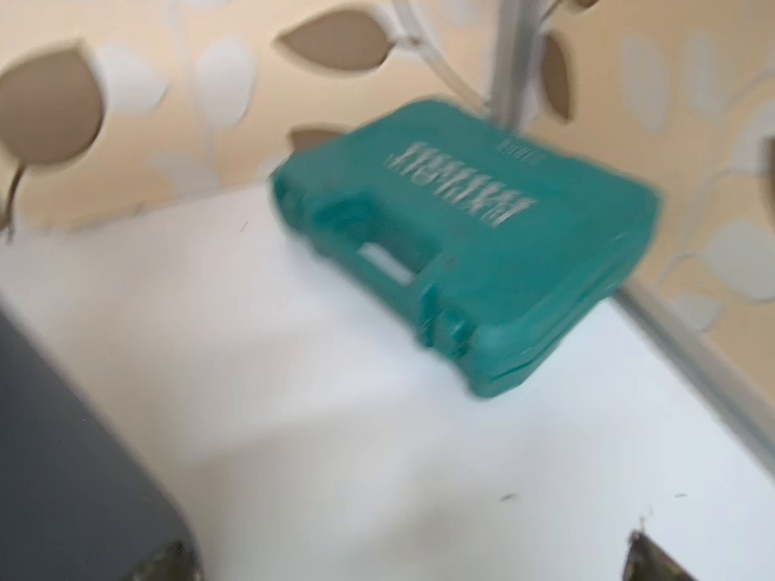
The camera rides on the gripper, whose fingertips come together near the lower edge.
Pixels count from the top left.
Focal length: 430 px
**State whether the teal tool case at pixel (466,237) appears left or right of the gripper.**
right

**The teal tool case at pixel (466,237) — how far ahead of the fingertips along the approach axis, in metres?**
about 0.185 metres

